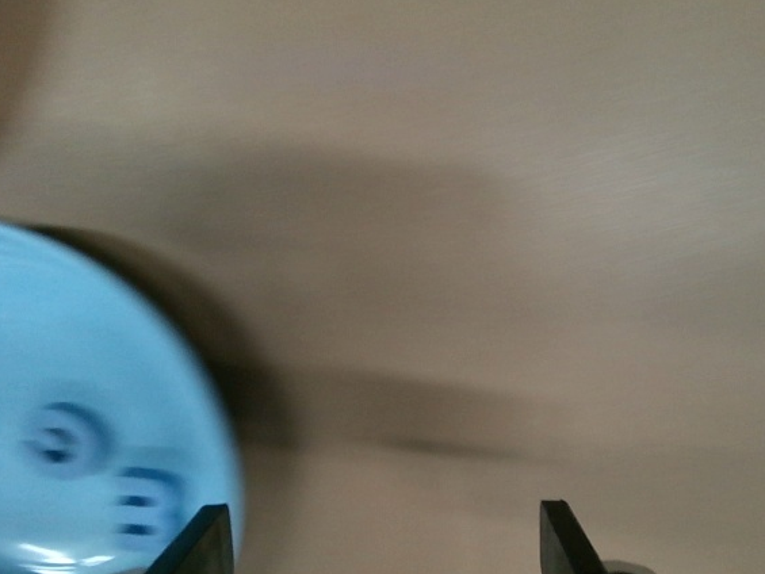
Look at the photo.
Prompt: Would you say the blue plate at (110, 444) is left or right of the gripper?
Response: left

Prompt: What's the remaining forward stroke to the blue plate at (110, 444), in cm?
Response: 4.6

